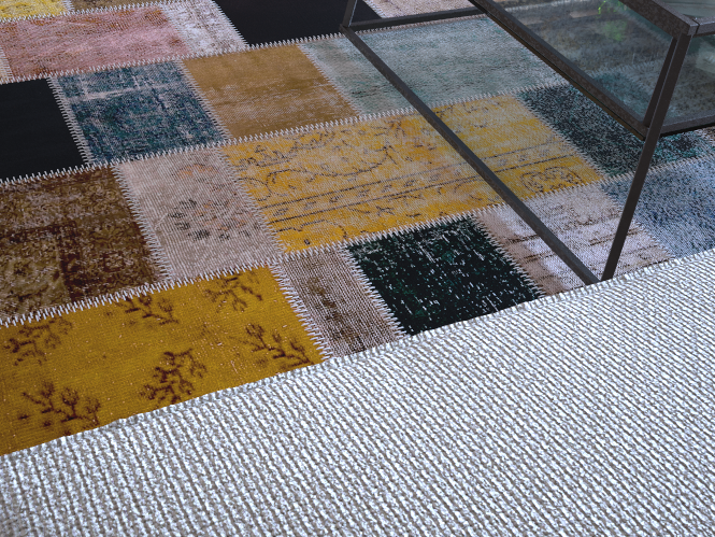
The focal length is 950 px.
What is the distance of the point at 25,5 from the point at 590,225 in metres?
1.17

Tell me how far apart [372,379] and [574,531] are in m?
0.19

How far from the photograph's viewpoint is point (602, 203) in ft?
5.00

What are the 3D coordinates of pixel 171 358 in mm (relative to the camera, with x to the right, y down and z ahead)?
(-229, 111, 1178)

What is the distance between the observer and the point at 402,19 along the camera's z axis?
6.27ft

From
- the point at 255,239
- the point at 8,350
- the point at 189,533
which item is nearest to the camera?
the point at 189,533

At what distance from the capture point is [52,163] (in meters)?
1.46

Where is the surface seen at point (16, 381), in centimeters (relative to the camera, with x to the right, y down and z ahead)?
(-40, 13, 113)

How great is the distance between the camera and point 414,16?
6.31 feet

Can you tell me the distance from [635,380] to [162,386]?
62 centimetres

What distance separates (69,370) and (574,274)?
71cm

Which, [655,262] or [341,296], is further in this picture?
[655,262]

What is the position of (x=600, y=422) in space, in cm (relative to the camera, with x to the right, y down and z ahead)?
(17, 11, 67)

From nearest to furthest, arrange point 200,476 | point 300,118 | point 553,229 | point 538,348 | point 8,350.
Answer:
point 200,476 → point 538,348 → point 8,350 → point 553,229 → point 300,118

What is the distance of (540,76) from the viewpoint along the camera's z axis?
6.02 feet

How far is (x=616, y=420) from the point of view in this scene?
26.4 inches

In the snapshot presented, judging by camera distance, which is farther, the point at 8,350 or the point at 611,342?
the point at 8,350

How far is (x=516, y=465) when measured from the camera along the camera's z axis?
0.63 meters

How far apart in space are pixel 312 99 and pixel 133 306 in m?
0.60

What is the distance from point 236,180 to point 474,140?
0.43 m

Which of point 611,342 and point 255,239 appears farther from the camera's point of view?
point 255,239

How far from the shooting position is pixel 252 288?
4.23 ft

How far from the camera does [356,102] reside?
169 cm
